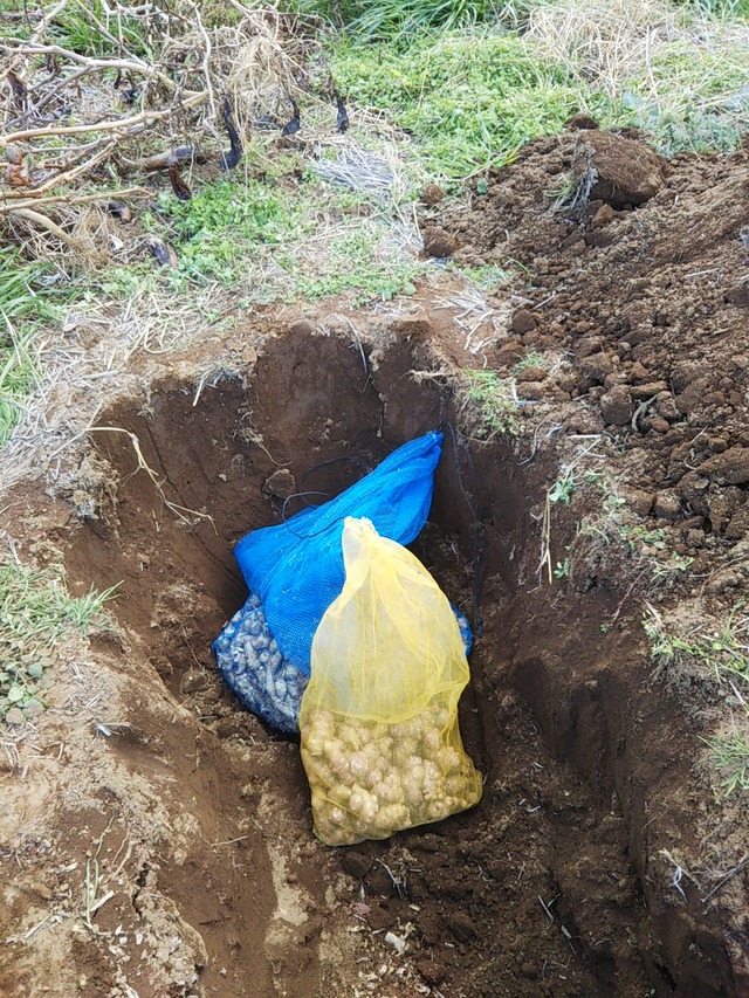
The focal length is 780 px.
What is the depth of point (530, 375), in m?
2.84
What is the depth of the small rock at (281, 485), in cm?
324.8
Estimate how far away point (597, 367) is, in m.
2.74
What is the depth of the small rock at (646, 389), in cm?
258.8
